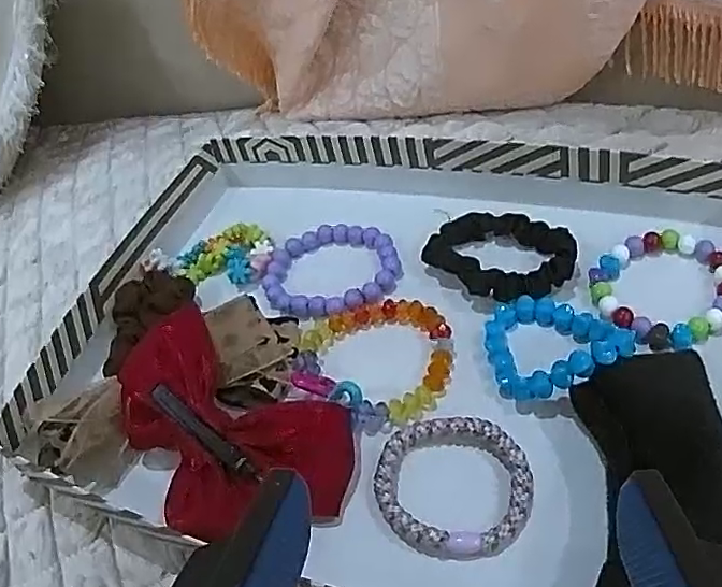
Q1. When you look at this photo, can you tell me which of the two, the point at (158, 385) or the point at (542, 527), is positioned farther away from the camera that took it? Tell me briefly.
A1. Farther: the point at (158, 385)

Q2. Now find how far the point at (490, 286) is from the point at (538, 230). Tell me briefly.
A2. Close to 4.4 cm.

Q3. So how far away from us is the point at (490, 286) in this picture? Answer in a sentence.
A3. Its depth is about 28.7 cm.

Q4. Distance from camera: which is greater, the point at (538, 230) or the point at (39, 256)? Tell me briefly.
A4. The point at (39, 256), by depth.

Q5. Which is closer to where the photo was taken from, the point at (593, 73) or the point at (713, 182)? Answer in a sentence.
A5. The closer one is the point at (713, 182).

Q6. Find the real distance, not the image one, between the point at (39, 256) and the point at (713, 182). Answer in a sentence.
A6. My estimate is 43.5 cm.

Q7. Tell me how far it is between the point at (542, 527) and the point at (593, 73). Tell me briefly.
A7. Looks like 27.2 cm.

